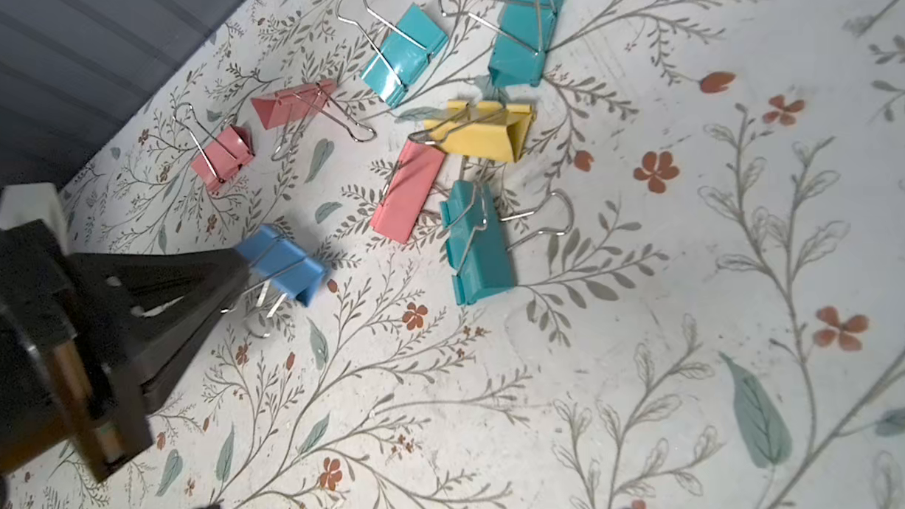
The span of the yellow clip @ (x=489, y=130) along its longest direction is 49 mm.
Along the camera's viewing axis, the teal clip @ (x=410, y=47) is 292 mm out.
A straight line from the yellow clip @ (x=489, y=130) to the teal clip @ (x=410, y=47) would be 88 mm long.
